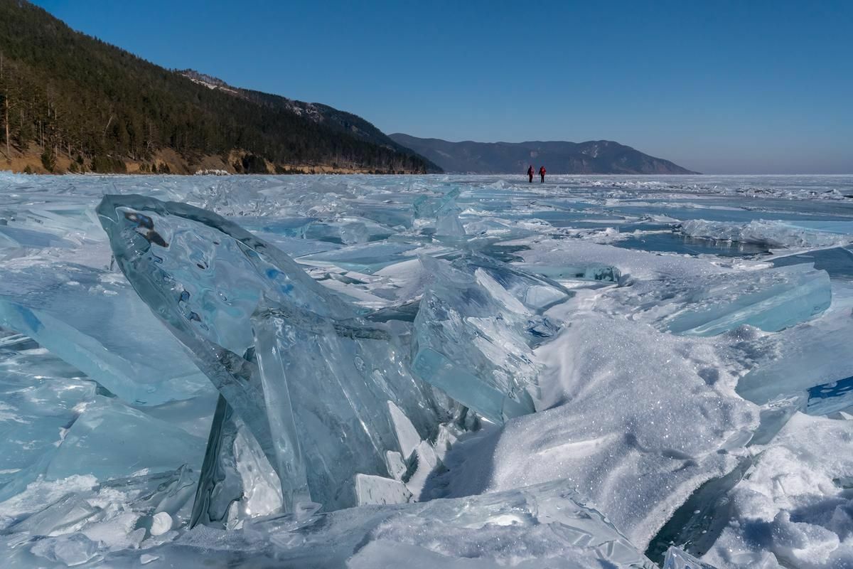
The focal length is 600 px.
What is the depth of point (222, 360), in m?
1.277
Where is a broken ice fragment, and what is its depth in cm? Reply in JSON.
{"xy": [272, 346], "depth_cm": 127.6}
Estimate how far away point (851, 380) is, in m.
1.460
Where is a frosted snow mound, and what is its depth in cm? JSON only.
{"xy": [624, 439], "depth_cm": 138.3}
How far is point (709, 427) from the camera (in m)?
1.376
